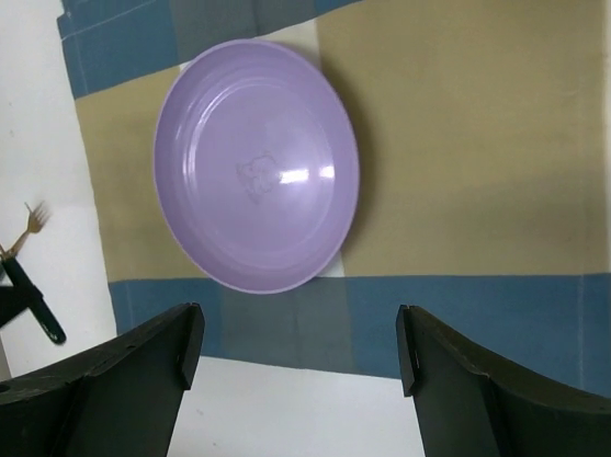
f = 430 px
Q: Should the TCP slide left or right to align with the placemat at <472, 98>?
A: right
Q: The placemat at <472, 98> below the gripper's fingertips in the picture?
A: no
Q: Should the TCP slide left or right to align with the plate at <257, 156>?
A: left
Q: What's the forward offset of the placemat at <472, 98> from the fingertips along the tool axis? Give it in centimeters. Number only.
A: 18.0
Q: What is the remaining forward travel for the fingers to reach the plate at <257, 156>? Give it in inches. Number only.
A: 8.5
